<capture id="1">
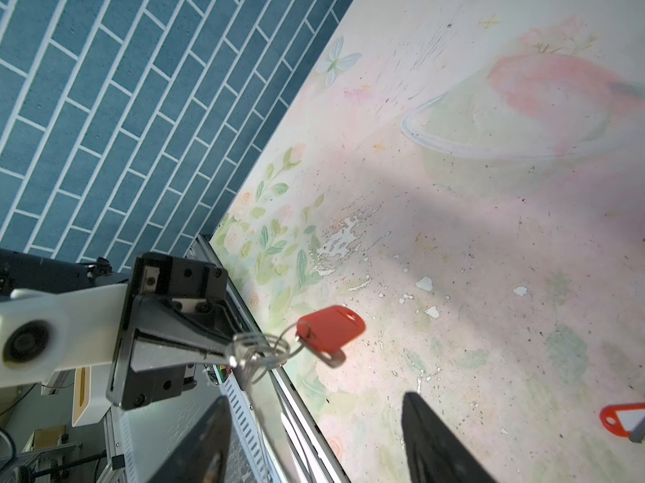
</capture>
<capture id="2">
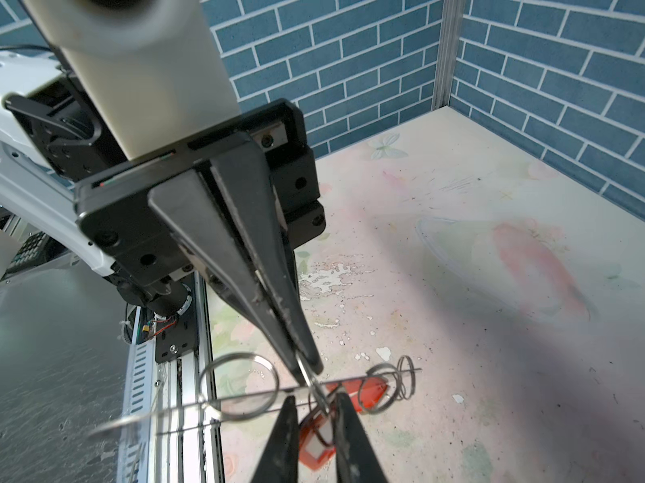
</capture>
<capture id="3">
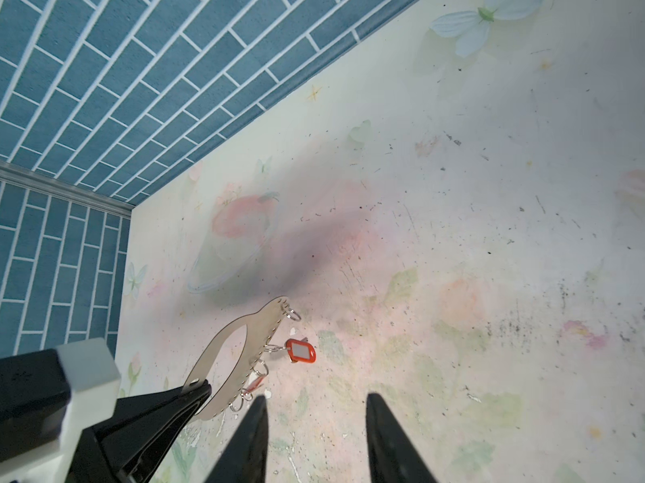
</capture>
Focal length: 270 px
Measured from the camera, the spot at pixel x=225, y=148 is 59.7 cm away.
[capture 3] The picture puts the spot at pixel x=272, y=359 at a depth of 39.6 cm.
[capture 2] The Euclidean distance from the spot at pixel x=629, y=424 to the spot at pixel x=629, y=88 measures 44.3 cm.
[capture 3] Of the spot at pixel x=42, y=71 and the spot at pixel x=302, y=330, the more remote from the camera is the spot at pixel x=42, y=71.
